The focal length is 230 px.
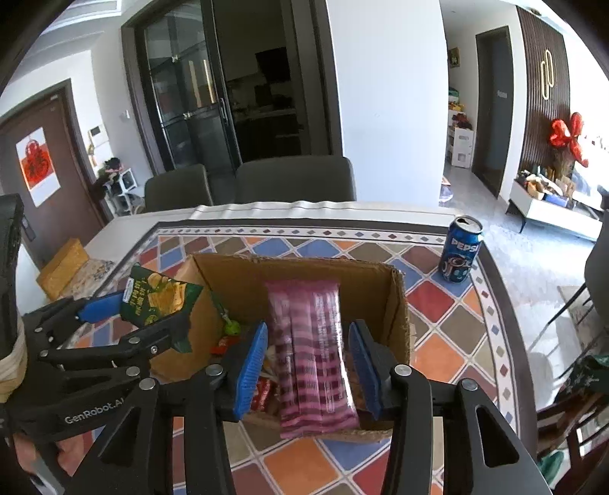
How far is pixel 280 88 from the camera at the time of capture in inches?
107.06

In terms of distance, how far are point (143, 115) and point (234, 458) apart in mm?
2151

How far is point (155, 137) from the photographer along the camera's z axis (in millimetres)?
1436

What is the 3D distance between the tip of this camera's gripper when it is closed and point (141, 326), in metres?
0.133

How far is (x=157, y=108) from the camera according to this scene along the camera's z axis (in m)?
1.262

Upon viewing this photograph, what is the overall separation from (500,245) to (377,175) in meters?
1.236

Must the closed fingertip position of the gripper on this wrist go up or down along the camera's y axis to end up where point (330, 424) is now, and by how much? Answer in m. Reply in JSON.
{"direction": "down", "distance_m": 0.045}

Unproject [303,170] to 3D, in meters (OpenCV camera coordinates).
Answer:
(-0.013, -0.264, 0.641)

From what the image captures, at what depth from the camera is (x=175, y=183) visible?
32.17 inches

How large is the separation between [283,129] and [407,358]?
341.9 cm

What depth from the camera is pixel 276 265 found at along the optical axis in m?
0.238

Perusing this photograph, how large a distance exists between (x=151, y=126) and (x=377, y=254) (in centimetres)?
200.8

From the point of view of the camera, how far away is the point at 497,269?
0.361 metres

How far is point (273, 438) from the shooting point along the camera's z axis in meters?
0.223

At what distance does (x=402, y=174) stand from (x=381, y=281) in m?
1.234

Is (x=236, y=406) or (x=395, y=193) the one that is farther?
(x=395, y=193)

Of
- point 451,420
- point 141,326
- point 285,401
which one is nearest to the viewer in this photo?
point 451,420

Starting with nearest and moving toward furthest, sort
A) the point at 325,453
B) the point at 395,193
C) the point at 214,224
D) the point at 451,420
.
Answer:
1. the point at 451,420
2. the point at 325,453
3. the point at 214,224
4. the point at 395,193

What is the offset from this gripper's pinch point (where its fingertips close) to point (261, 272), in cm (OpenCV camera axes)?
(-5.1, -2.6, 11.9)

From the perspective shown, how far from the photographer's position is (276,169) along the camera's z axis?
0.656m

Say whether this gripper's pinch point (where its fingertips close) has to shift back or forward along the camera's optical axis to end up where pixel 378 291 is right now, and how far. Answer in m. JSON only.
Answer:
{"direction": "forward", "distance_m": 0.101}

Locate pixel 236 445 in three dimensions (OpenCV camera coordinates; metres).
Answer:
(-0.088, 0.227, 0.216)

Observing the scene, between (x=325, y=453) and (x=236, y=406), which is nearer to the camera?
(x=236, y=406)

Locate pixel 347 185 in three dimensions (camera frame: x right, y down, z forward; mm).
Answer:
(110, -214, 625)

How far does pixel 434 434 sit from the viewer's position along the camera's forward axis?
0.642 ft

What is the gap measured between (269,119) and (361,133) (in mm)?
2330

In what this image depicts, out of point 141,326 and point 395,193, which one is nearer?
point 141,326
